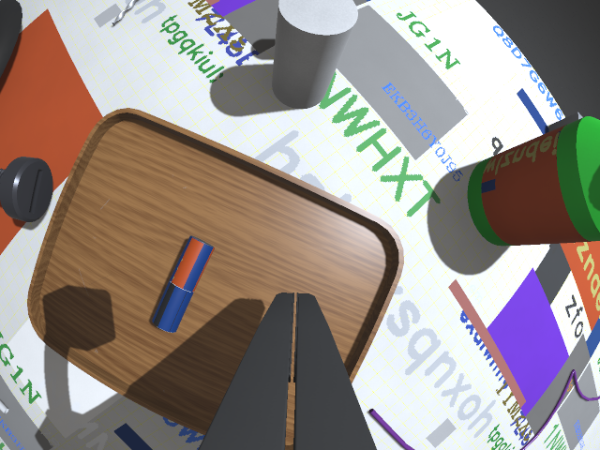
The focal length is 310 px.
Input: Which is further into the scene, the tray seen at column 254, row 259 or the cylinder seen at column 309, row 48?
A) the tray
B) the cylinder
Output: A)
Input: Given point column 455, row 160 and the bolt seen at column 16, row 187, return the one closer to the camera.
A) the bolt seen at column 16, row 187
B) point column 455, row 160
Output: A)
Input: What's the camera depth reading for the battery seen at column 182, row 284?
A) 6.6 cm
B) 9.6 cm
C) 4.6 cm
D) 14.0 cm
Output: D)
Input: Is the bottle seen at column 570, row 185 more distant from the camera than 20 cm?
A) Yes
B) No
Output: B)
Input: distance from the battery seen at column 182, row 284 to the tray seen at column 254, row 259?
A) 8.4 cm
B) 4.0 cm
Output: B)
